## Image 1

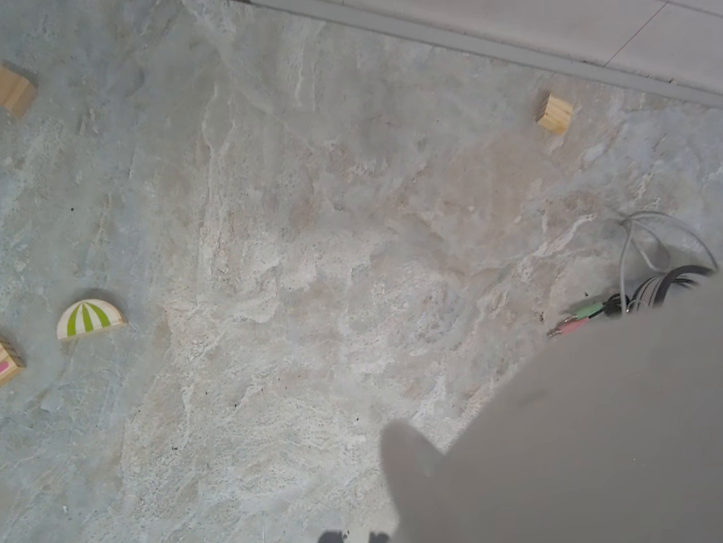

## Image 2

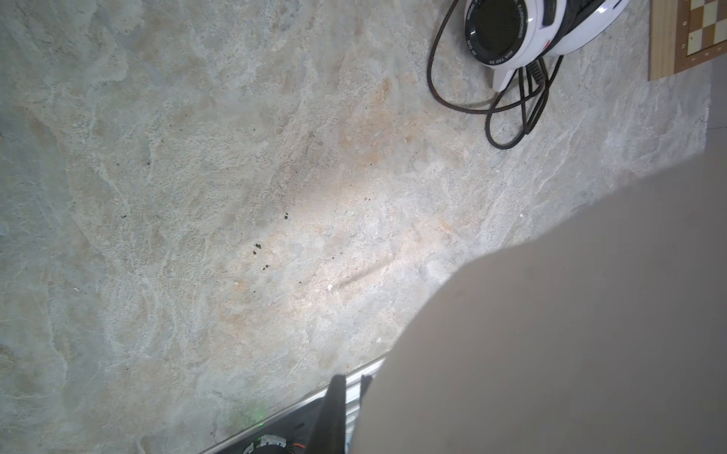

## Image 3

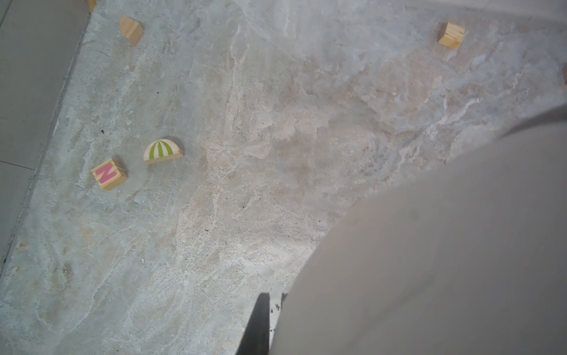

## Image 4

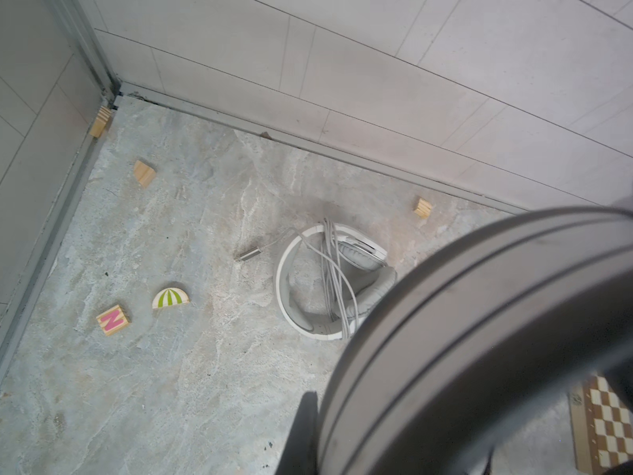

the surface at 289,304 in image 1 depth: 15.7 in
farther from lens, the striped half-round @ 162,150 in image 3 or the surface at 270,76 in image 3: the surface at 270,76 in image 3
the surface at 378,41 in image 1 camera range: 18.9 in
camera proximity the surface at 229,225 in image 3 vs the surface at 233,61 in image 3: the surface at 229,225 in image 3
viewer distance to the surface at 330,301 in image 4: 18.3 in
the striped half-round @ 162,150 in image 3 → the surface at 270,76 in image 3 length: 7.7 in
